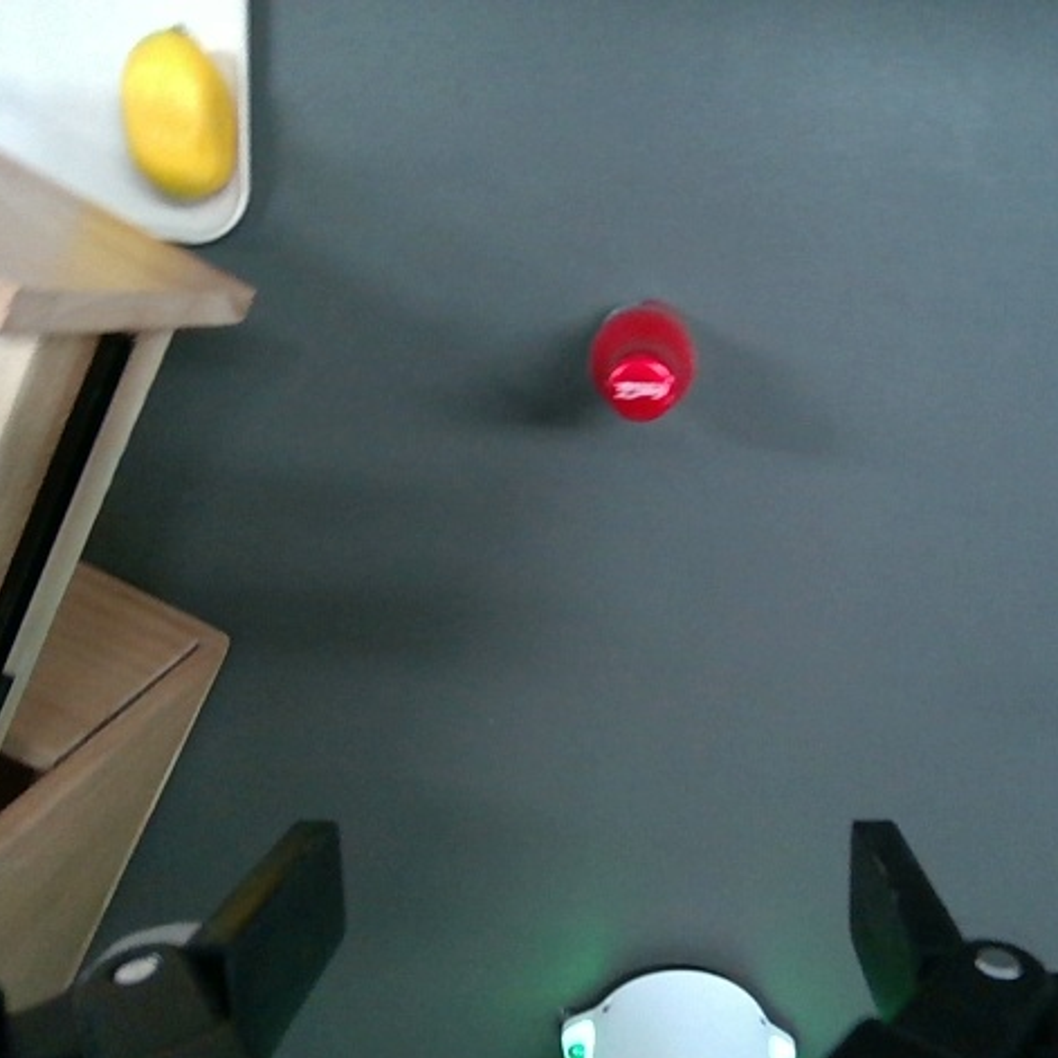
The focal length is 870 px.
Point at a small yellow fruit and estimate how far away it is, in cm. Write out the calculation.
Position in the image: (178, 113)
Edge pixels: (123, 122), (234, 106)
Size in the image = √((234 − 123)² + (122 − 106)²) = 112 px
Actual size ≈ 5.6 cm
Depth = focal length × actual size / size in the image = 870 × 5.6 / 112 = 43.5 cm
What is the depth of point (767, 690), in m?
0.616
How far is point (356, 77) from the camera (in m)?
0.484
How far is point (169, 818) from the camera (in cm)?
64.7
